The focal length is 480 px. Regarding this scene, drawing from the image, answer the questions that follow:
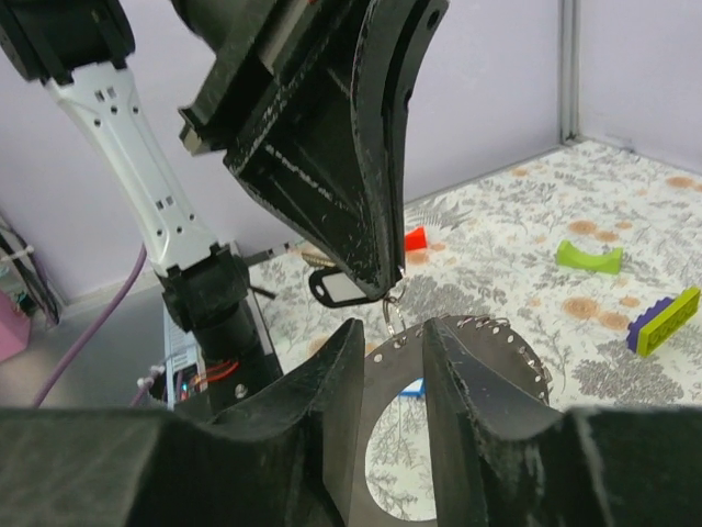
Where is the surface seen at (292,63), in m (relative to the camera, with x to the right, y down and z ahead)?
(-0.020, -0.068, 0.165)

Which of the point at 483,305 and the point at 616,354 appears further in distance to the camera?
the point at 483,305

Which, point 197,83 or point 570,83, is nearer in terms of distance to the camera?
point 197,83

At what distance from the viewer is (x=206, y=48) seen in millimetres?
722

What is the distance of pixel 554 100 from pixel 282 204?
93.7 cm

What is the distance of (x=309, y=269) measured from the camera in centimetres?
73.6

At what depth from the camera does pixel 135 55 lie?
69.8cm

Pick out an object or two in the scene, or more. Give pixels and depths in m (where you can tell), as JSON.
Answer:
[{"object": "black key tag", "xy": [348, 288], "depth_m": 0.229}, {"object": "hoop", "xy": [474, 339]}]

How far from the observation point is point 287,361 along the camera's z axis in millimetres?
572

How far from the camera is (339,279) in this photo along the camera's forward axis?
230 mm

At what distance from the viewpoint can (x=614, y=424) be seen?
31mm

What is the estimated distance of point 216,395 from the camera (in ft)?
1.768

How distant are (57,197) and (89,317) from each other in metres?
0.187

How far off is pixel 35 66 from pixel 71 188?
37.9 centimetres

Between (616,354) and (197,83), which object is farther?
(197,83)

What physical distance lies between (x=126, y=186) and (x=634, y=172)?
0.754 meters

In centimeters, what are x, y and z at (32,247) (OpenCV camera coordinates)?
(-47.7, -2.3, 75.6)

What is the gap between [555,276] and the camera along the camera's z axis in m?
0.583
